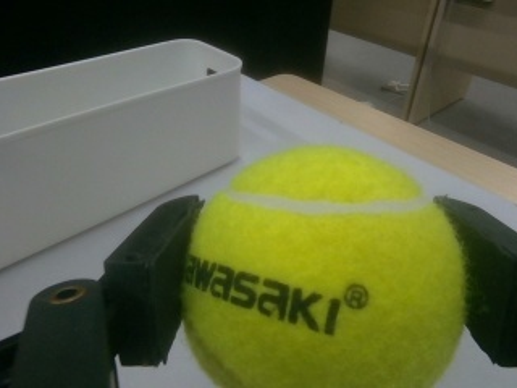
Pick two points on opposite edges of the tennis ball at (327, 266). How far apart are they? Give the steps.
Physical size: about 6.1 cm
Opposite edges: (186, 266), (462, 266)
Apparent size = 462 - 186 = 276 px
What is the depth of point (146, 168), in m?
0.28
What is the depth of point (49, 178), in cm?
23.1
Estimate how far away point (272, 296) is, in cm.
6.7
